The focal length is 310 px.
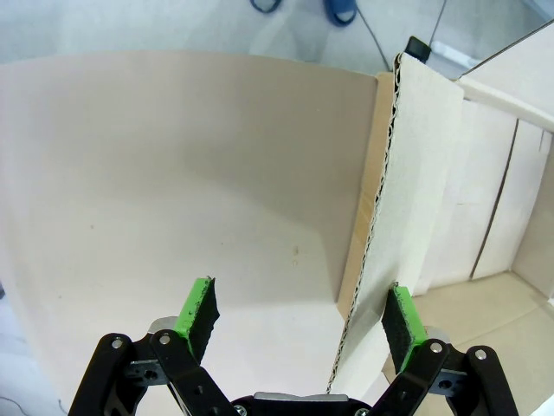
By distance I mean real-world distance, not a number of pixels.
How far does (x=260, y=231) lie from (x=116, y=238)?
5.19 inches

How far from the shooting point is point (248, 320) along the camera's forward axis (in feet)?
1.072

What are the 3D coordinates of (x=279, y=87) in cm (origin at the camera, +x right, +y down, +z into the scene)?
(0.2, -9.9, 23.6)

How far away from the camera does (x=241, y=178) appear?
260 millimetres

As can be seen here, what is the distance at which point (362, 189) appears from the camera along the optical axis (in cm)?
29.2

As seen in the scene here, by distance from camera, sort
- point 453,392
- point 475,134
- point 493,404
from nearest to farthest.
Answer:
point 493,404 < point 453,392 < point 475,134

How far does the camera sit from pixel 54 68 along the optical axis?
0.599 ft

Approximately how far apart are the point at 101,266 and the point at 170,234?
0.077m

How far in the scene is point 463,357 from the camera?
9.4 cm

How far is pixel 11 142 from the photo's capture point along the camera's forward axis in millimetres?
193

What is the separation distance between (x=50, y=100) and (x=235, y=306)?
0.261 metres

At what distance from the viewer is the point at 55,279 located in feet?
0.827

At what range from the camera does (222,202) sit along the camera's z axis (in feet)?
0.869

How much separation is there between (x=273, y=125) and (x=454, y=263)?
11.93 inches

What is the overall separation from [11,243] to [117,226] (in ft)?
0.402

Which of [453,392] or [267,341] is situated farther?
[267,341]

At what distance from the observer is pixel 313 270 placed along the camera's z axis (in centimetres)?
32.0

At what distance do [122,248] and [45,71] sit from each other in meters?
0.168

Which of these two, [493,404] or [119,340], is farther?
[119,340]

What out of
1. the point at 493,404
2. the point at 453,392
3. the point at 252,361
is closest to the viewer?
the point at 493,404

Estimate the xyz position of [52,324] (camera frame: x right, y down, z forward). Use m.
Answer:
(-0.250, 0.124, 0.270)

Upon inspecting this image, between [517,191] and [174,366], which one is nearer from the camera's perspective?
[174,366]

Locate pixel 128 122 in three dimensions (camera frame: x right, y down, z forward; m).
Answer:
(-0.115, -0.070, 0.218)
